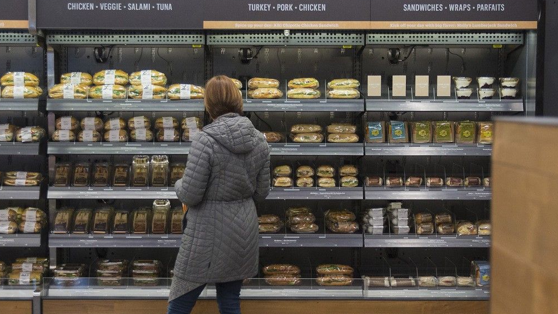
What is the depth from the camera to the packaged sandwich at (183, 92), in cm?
534.0
